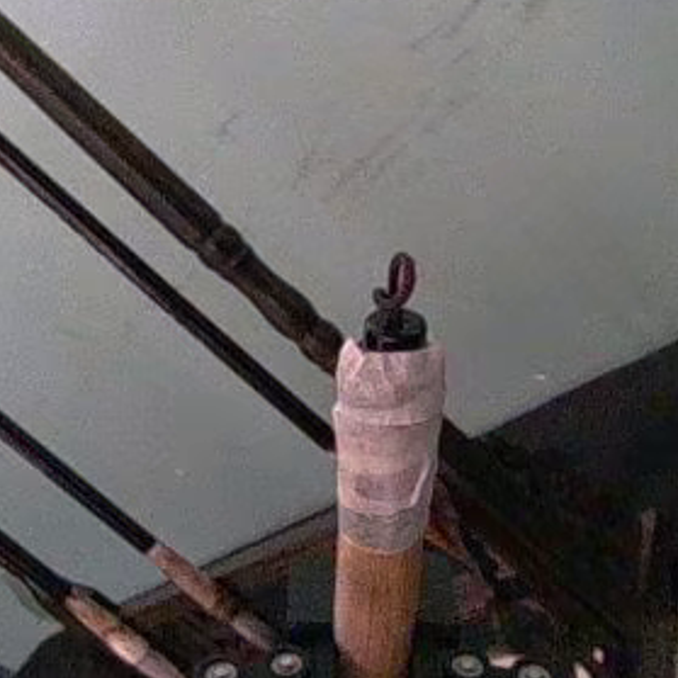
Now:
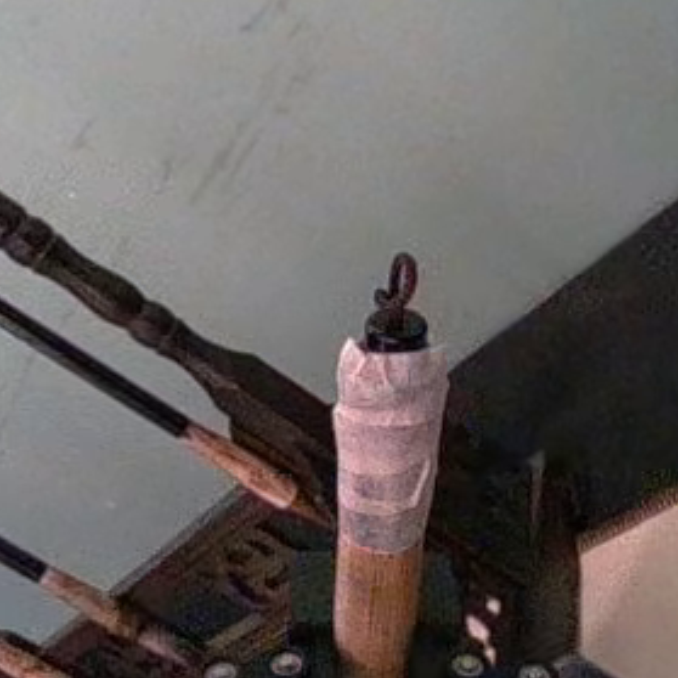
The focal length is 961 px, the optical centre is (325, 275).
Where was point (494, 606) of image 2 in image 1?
[598, 656]
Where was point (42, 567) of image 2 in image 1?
[152, 540]
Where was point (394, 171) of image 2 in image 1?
[532, 204]
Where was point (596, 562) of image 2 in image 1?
out of view
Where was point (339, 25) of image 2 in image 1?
[506, 58]
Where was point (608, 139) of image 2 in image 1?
out of view
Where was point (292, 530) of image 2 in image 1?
hidden
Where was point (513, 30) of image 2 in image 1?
out of view
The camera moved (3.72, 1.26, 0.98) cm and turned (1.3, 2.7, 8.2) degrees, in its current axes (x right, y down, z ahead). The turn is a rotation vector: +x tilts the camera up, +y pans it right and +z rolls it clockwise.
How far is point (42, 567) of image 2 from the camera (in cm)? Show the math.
Match in image 1: (152, 540)
Lens distortion: small
Corrected for the turn = (152, 540) rotated by (-1.3, -2.7, -8.2) degrees = (146, 592)
Parallax in x = 146 - 42 = 104 px
Pixels from centre = 146 - 325 = -179 px
Depth = (focal length × move right - pixels from centre × move ahead) / parallax = (961 × 3.72 - (-179) × 0.98) / 104 = (3574.92 - (-175.42)) / 104 = 3750.34 / 104 = 36.1 cm
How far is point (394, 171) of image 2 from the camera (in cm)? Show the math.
Match in image 1: (532, 204)
Lens distortion: small
Corrected for the turn = (532, 204) rotated by (-1.3, -2.7, -8.2) degrees = (474, 201)
Parallax in x = 474 - 394 = 80 px
Pixels from centre = 474 - 325 = 149 px
Depth = (focal length × move right - pixels from centre × move ahead) / parallax = (961 × 3.72 - 149 × 0.98) / 80 = (3574.92 - 146.02) / 80 = 3428.9 / 80 = 42.9 cm
